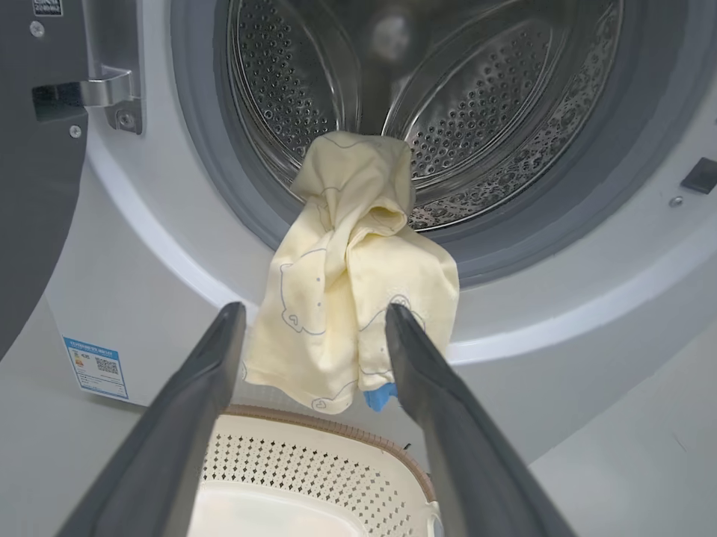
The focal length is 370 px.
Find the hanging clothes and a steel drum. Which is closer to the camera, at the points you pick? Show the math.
Hanging clothes: pixel (351, 275), depth ≈ 28.8 cm
Steel drum: pixel (494, 98), depth ≈ 53.2 cm
Comparison: 28.8 < 53.2
Answer: hanging clothes
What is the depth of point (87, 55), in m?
0.203
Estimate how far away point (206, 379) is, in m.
0.078
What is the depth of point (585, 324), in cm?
29.8
